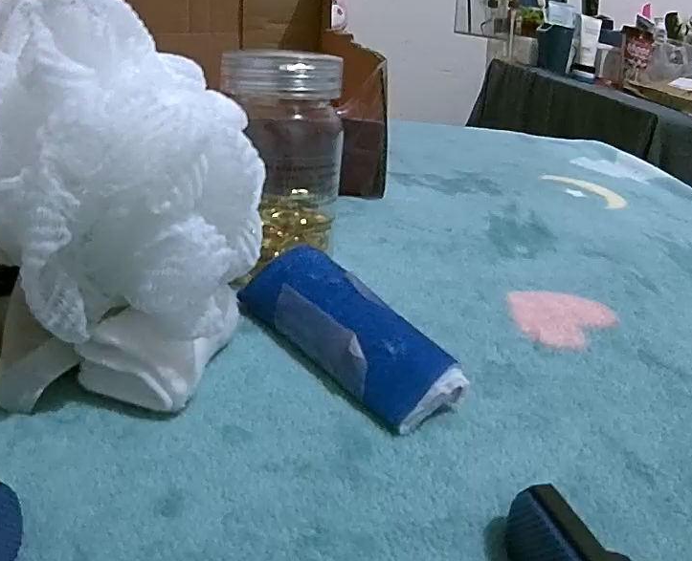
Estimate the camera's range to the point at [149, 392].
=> 13.0 centimetres
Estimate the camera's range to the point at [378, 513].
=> 11.5 centimetres
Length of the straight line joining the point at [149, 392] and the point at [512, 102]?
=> 122.6 centimetres
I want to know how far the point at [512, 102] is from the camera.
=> 120.8 centimetres
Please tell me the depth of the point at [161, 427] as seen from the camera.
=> 13.1 centimetres
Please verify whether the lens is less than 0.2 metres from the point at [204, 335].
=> yes
